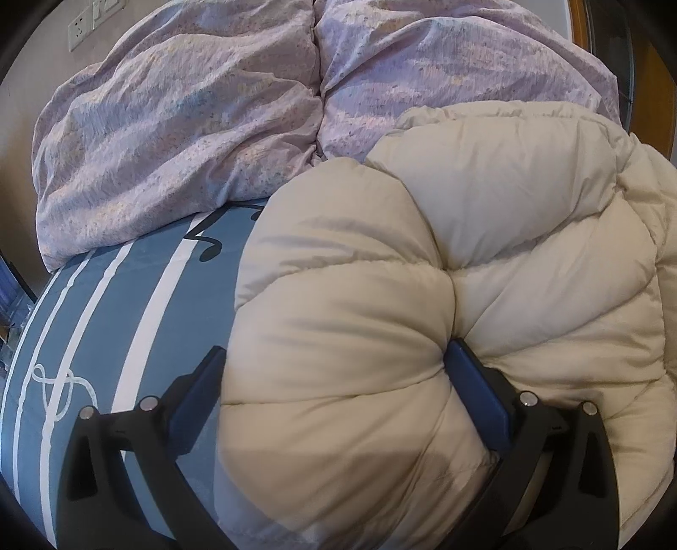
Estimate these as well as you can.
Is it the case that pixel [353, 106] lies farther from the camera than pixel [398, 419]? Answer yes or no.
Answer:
yes
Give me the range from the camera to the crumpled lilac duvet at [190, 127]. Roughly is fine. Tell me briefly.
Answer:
It's about 234 mm away.
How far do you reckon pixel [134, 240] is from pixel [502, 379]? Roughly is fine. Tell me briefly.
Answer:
That's roughly 412 mm.
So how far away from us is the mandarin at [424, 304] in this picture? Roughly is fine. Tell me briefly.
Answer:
I can't spot any mandarin.
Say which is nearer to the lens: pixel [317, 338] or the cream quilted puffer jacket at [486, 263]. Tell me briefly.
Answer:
The closer one is pixel [317, 338].
